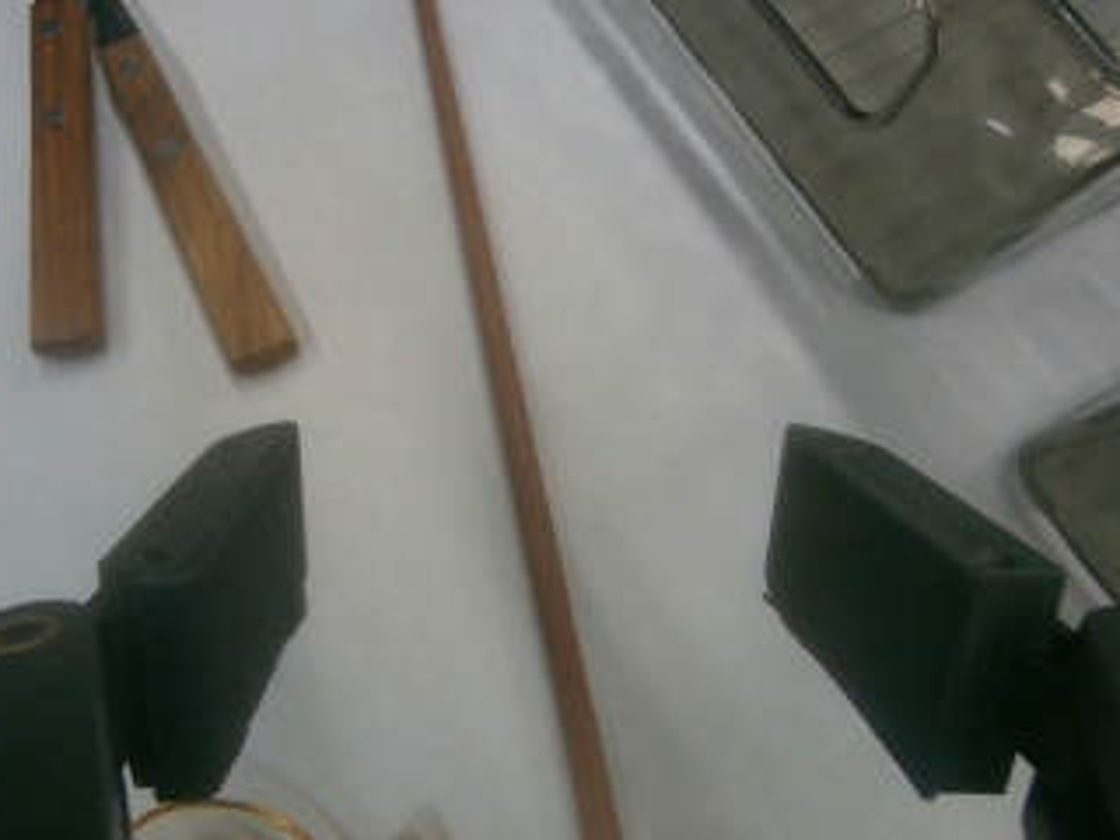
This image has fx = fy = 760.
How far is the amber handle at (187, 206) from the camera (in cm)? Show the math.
True size ≈ 1.4 cm
Endpoints: (168, 217), (221, 190)
Apparent size = sqrt((221 - 168)^2 + (217 - 190)^2) = 59 px
Distance from the camera = focal length * true size / apparent size = 760 * 1.4 / 59 = 18.0 cm
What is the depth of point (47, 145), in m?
0.188
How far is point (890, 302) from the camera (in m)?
0.181
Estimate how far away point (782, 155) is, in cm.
18.9
